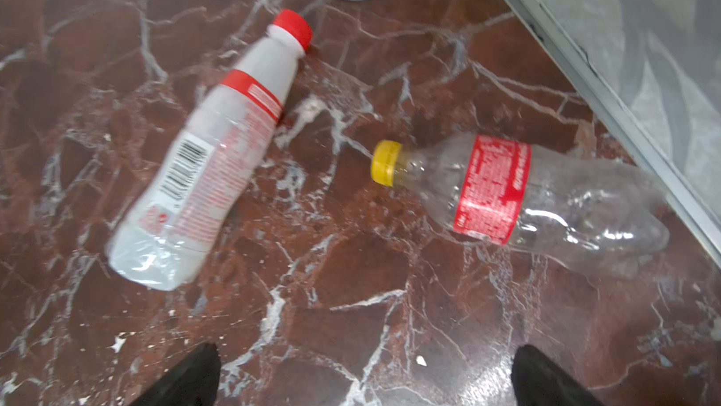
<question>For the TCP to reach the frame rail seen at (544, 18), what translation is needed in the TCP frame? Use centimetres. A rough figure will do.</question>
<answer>Shift 14 centimetres to the right, 9 centimetres up and 21 centimetres forward.</answer>
